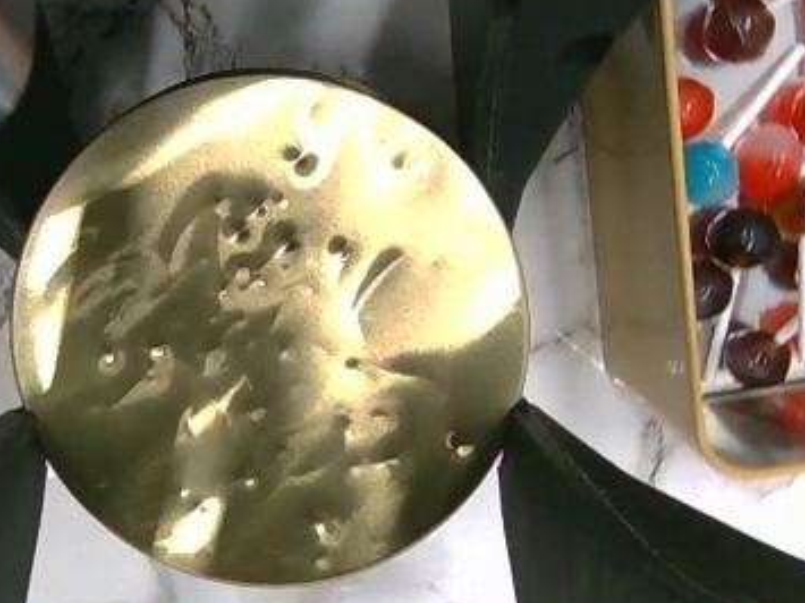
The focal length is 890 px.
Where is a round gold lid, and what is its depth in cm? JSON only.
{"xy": [270, 334], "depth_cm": 13.8}
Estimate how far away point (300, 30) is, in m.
0.20
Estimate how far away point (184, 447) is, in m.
0.14
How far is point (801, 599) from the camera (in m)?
0.07
